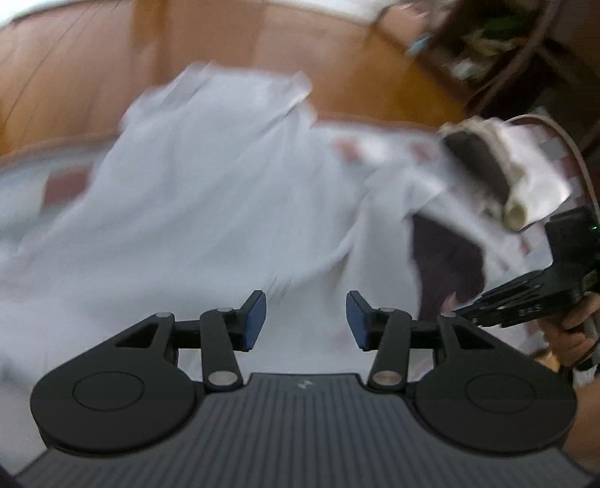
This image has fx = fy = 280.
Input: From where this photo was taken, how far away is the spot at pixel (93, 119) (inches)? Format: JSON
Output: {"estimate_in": 11.9}
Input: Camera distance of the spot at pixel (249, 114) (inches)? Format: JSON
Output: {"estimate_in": 15.3}
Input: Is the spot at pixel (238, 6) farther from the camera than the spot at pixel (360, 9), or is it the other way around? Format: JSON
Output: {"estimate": "spot at pixel (360, 9)"}
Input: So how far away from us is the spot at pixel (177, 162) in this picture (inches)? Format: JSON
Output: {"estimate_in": 11.9}
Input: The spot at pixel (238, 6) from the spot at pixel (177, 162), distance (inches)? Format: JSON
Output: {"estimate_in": 35.5}
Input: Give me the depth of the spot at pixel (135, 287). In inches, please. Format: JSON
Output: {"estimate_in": 8.6}
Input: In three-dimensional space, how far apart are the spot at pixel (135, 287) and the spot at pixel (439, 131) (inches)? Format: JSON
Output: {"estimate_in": 28.2}
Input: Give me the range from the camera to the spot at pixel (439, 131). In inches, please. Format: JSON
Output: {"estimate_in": 24.5}
